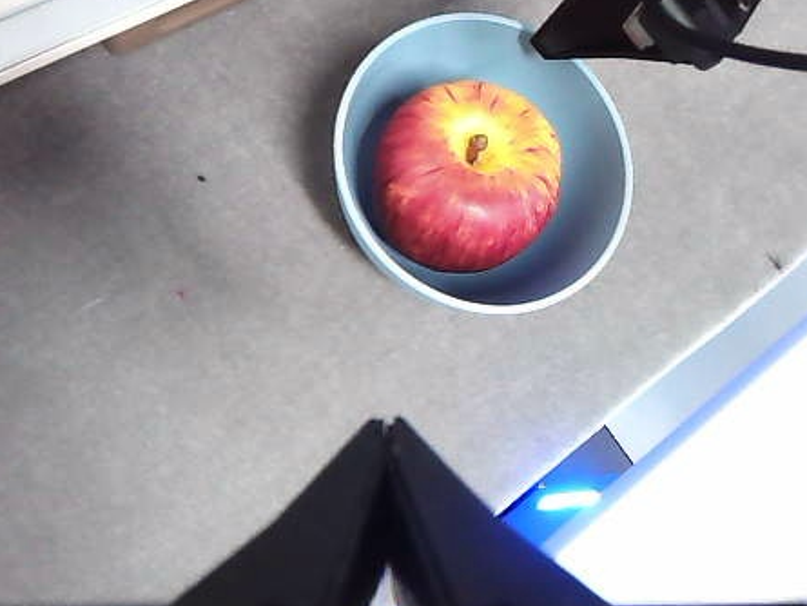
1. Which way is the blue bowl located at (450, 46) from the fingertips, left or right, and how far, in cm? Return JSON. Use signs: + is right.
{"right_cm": 2.6}
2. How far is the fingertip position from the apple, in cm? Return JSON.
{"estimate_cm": 19.9}
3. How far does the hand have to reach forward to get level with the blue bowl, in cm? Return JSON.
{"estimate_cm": 24.7}
